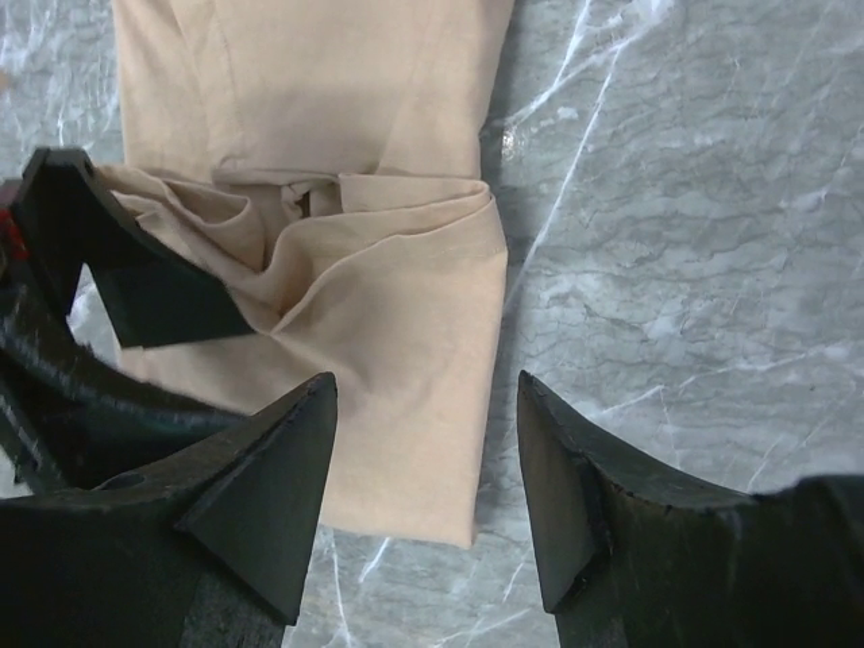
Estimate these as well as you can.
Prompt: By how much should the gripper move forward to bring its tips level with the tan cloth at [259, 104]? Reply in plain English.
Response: Around 17.5 cm forward.

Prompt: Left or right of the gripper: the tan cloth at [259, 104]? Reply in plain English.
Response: Left!

